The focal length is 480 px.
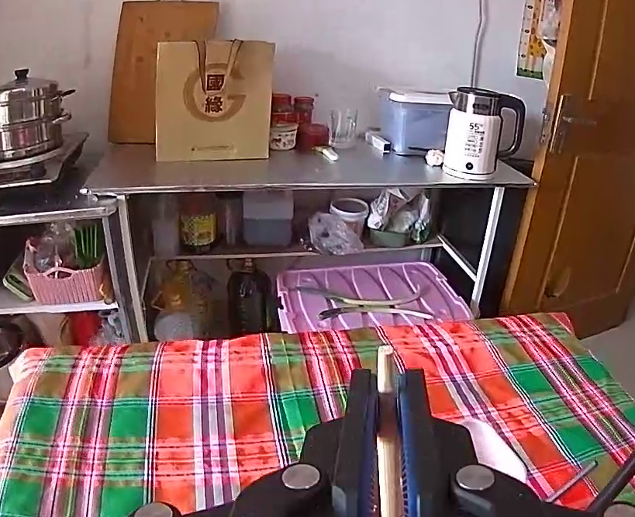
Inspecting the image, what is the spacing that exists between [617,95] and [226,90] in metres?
1.183

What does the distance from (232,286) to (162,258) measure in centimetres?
28.4

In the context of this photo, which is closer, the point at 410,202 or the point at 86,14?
the point at 86,14

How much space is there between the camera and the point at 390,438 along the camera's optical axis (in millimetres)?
109

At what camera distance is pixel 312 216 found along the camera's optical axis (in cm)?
159.3

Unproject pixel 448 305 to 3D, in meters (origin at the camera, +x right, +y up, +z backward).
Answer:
(0.390, -0.142, -1.385)

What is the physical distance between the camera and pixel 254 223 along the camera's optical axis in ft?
4.920

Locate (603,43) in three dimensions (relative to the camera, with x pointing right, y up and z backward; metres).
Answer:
(0.824, 0.650, -1.121)

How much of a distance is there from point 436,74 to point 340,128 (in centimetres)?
41.2

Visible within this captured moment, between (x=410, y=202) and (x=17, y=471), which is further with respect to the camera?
(x=410, y=202)

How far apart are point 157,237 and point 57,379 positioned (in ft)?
3.155

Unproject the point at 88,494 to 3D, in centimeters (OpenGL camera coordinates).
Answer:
(-22.9, -22.2, -38.2)

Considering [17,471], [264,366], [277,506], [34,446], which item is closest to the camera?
[277,506]

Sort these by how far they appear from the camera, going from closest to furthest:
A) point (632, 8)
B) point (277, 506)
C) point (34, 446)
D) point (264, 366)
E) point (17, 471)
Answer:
point (277, 506) < point (17, 471) < point (34, 446) < point (264, 366) < point (632, 8)

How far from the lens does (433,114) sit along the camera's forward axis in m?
1.349

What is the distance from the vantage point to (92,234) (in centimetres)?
112.6

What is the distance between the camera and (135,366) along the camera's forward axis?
0.549 m

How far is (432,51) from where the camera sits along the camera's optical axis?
4.888 feet

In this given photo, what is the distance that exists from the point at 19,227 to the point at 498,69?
165.7 cm

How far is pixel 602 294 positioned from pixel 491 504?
6.412 ft

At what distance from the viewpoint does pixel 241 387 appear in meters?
0.531

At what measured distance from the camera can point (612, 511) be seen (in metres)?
0.060

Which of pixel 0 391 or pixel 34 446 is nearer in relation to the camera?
pixel 34 446
